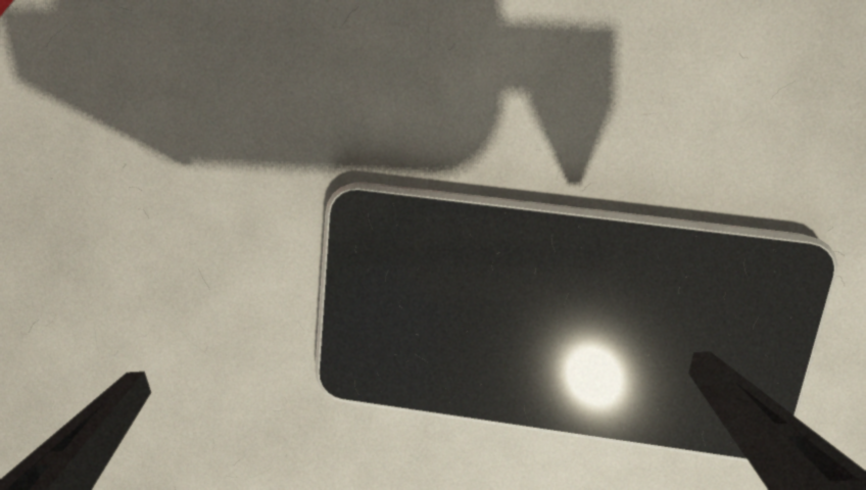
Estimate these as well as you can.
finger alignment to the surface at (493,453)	1 inch right, 3 inches down
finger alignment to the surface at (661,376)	3 inches right, 2 inches down
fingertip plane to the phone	2 inches
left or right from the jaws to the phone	right
